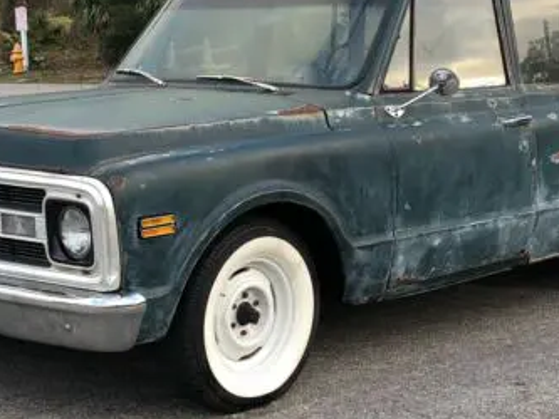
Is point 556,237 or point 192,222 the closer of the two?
point 192,222

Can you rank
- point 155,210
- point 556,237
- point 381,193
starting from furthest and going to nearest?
point 556,237 → point 381,193 → point 155,210

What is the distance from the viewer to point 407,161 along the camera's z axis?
15.6 feet

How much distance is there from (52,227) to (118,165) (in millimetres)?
336

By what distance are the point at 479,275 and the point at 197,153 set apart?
1.78m

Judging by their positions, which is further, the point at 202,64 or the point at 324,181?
the point at 202,64

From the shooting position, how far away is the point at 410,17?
16.4ft

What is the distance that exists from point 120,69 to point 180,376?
196 centimetres

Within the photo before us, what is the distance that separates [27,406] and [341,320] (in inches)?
72.3

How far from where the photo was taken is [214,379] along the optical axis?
14.0 feet

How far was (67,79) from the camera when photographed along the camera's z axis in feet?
91.7

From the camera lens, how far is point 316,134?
448cm

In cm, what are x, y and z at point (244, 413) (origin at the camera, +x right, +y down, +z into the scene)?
(-14, 80, 440)

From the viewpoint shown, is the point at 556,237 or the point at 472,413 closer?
the point at 472,413

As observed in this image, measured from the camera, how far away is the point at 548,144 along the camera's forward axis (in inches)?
212

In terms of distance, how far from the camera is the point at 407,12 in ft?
16.3

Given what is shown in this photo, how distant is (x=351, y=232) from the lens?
4566mm

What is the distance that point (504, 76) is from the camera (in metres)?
5.37

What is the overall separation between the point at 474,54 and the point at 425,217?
3.10ft

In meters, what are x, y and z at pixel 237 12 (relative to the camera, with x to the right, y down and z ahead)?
(-0.20, -0.96, 5.34)

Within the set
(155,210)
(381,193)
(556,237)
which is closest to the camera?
(155,210)

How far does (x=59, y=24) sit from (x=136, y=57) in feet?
116

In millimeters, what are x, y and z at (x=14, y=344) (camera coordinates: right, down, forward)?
(-1271, 646, 5370)
